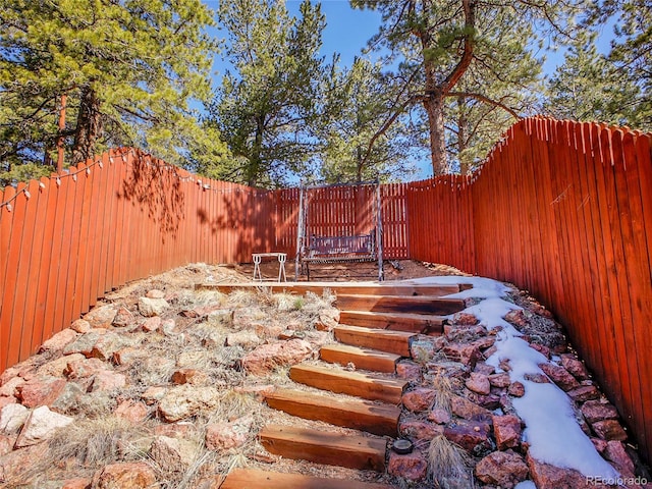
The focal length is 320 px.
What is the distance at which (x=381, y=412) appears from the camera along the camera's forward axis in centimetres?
191

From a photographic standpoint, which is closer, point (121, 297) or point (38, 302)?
point (38, 302)

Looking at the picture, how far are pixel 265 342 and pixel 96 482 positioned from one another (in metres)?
1.37

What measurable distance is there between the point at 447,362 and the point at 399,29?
682cm

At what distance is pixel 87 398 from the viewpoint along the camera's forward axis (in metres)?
2.19

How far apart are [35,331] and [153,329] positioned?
2.92 ft

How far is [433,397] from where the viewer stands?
1946mm

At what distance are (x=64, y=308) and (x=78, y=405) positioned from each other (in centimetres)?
120

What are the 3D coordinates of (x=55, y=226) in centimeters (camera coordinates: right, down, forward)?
(-244, -16, 293)

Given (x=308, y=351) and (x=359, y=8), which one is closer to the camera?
(x=308, y=351)

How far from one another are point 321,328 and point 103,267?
2436 millimetres

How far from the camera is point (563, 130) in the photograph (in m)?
2.16

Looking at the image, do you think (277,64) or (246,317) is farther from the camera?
(277,64)

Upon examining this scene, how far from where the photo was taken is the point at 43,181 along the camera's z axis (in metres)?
2.86

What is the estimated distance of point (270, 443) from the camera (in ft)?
6.06

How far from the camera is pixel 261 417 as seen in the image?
6.71ft

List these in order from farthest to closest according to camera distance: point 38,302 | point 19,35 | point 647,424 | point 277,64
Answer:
point 277,64, point 19,35, point 38,302, point 647,424

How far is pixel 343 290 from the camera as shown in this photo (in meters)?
3.39

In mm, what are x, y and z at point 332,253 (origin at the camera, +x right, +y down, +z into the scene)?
(113, 148, 5543)

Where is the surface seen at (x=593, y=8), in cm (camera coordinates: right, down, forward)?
(450, -397, 546)

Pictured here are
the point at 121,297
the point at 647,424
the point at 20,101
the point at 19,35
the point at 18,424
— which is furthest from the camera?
the point at 20,101

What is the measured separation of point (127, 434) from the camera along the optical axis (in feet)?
6.21

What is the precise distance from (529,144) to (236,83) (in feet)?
31.7
